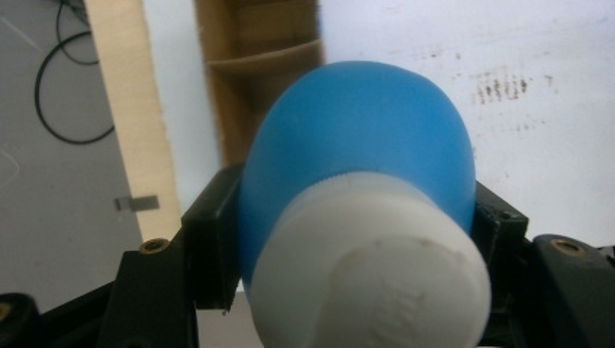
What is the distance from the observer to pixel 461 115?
16.52 inches

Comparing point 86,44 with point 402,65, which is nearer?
point 402,65

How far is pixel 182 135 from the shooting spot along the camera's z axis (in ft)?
1.452

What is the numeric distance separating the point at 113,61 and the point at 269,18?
0.228 m

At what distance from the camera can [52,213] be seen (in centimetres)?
116.3

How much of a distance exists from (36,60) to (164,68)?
102.1 centimetres

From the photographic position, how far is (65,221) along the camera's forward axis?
1165 millimetres

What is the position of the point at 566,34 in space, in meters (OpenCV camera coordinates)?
(0.331, -0.180, 0.400)

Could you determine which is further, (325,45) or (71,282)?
(71,282)

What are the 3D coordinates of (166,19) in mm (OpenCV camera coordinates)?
(-190, -208, 420)

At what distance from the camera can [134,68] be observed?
43.9cm

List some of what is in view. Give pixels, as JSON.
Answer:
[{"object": "white cap", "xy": [370, 267]}]

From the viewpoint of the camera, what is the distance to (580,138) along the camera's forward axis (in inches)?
16.51

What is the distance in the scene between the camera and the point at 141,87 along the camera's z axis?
1.453ft

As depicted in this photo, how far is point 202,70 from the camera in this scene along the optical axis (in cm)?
42.7

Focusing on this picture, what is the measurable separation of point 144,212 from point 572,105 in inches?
24.37

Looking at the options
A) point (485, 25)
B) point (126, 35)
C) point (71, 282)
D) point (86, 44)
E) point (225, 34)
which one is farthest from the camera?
point (71, 282)

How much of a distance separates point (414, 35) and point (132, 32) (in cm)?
38.0
